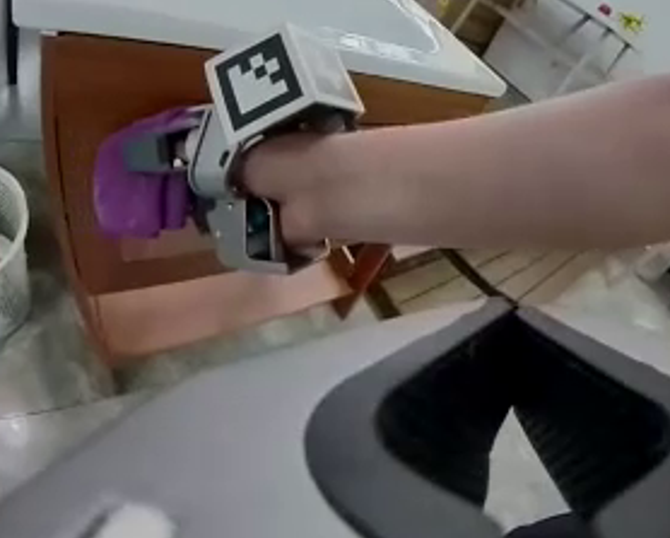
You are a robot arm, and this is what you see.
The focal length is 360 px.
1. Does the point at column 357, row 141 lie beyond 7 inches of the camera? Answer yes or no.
yes
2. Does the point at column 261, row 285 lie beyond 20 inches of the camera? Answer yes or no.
yes
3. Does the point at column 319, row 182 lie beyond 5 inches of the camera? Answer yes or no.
yes
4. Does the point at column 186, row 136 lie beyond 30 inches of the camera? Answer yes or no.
no
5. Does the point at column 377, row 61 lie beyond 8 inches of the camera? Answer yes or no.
yes
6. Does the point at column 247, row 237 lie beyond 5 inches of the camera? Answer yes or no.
yes
